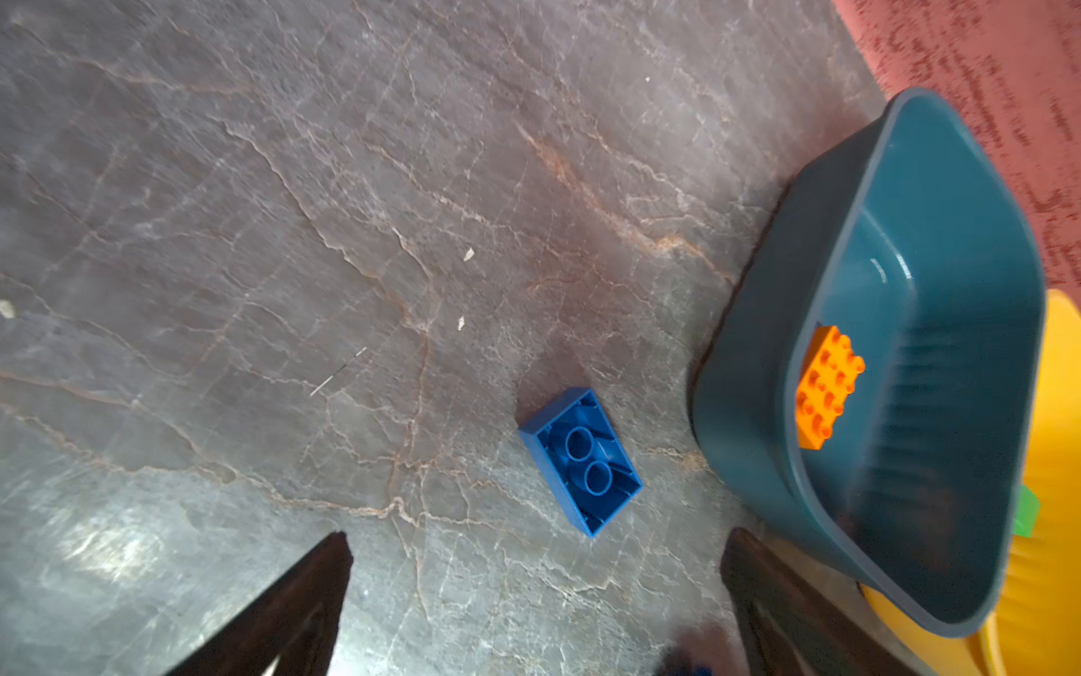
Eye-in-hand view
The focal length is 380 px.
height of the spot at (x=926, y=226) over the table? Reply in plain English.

Its height is 3 centimetres.

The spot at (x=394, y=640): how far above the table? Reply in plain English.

It's 0 centimetres up.

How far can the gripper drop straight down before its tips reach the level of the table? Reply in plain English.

I'd estimate 7 centimetres.

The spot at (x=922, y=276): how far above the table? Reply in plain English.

Its height is 2 centimetres.

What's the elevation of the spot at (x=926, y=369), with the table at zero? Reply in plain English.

Its height is 3 centimetres.

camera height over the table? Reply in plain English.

It's 16 centimetres up.

